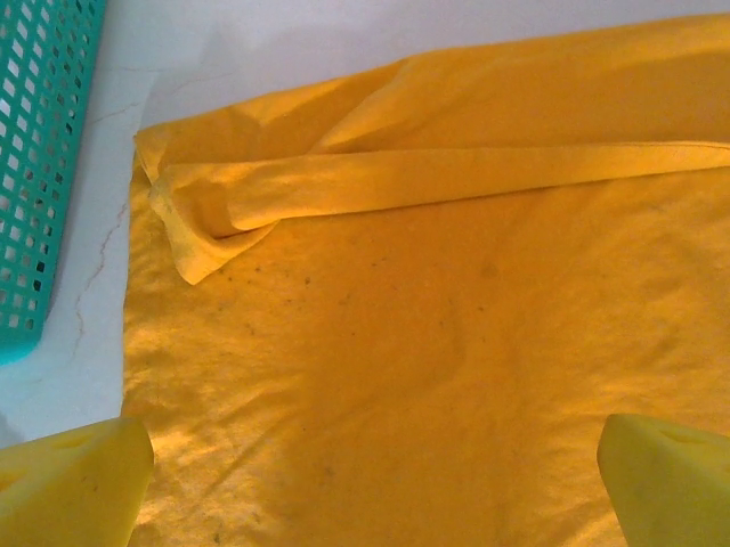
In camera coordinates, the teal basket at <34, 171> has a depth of 23.3 centimetres.
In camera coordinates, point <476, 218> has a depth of 25.8 centimetres.
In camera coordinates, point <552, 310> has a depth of 24.3 centimetres.
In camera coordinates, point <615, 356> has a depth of 23.6 centimetres.
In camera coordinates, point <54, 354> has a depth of 25.3 centimetres.
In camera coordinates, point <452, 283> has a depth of 25.0 centimetres.
